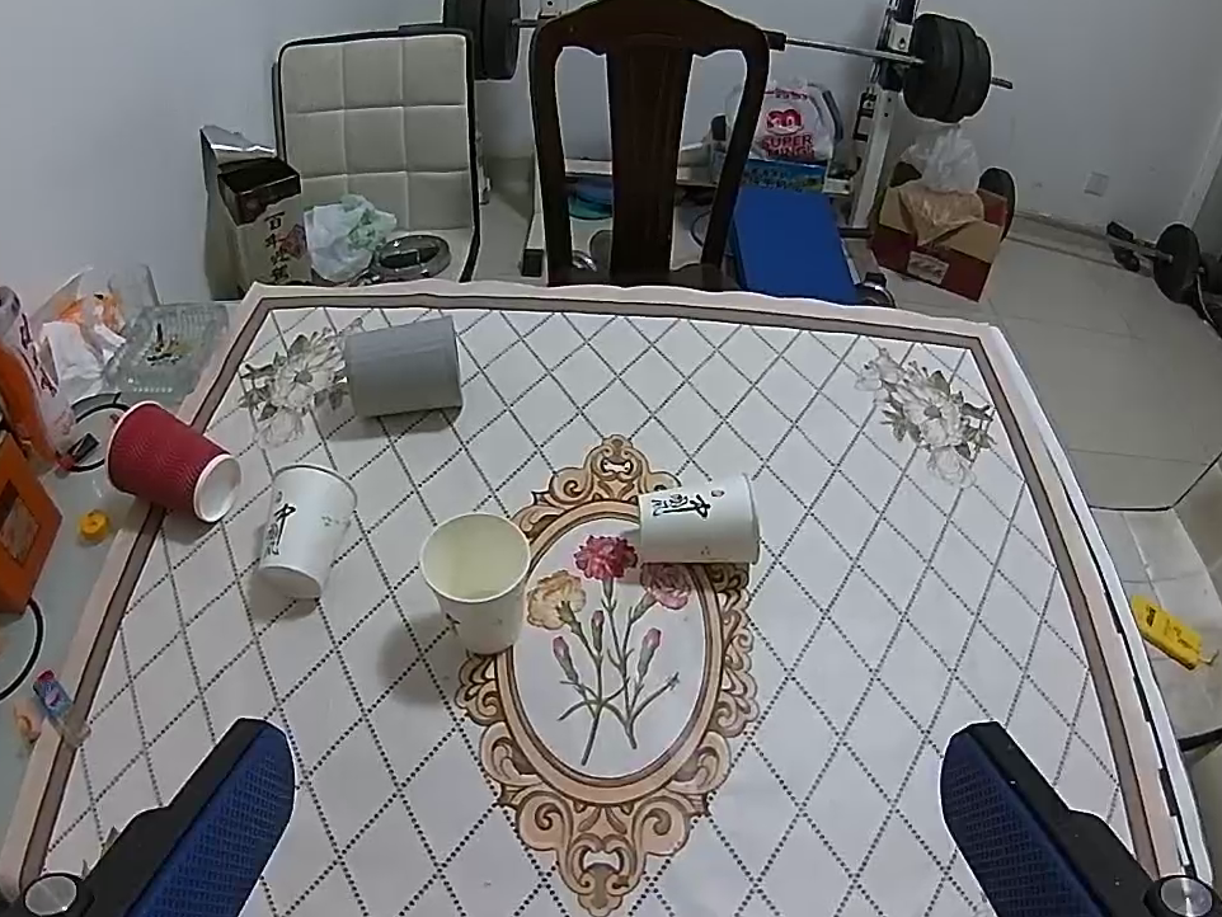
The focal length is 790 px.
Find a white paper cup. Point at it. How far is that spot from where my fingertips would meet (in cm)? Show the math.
Where the fingertips would meet: at (621, 719), depth ~ 12.9 cm
White paper cup: at (476, 560), depth ~ 51.3 cm
Forward = object depth - fingertip depth = 51.3 - 12.9 = 38.4 cm
Right of the fingertips ~ -9.2 cm
Down from the fingertips ~ 0.1 cm
Distance = sqrt(forward**2 + right**2 + down**2) = sqrt(38.4**2 + (-9.2)**2 + 0.1**2) = 39.5 cm
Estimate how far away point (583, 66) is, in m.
2.162
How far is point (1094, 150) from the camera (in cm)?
225.5
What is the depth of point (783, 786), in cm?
49.6
